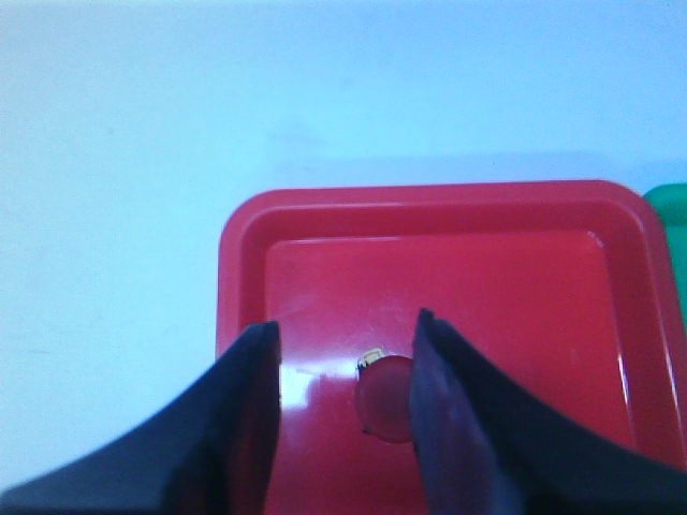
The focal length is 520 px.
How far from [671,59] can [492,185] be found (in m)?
0.179

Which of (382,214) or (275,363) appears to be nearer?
(275,363)

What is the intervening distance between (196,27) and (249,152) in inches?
4.10

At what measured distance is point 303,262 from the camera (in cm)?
33.5

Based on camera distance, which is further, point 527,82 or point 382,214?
point 527,82

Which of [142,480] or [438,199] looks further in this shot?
[438,199]

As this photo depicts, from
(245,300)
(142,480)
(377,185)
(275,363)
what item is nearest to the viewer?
(142,480)

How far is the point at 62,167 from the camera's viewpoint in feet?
1.156

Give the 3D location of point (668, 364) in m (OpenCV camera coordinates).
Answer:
(0.179, 0.072, 0.293)

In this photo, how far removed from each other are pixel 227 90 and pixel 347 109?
85mm

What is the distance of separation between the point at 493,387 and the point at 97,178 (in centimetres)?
33.0

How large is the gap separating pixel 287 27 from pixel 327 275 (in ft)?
0.602

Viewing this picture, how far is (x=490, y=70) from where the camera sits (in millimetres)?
374

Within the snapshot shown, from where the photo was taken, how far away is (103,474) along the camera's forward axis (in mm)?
63

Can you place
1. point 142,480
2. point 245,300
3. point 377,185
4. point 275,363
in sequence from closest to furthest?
point 142,480
point 275,363
point 245,300
point 377,185

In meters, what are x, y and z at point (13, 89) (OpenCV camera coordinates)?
(-0.228, -0.100, 0.366)

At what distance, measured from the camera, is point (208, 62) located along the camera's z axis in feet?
1.223

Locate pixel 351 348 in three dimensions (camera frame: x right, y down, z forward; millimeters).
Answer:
(4, 70, 321)

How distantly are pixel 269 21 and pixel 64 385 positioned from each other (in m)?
0.276

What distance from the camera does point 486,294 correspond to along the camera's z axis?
1.085 feet

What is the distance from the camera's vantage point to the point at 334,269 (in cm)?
33.4

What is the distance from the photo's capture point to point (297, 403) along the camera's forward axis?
312mm

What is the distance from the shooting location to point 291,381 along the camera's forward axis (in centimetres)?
31.5
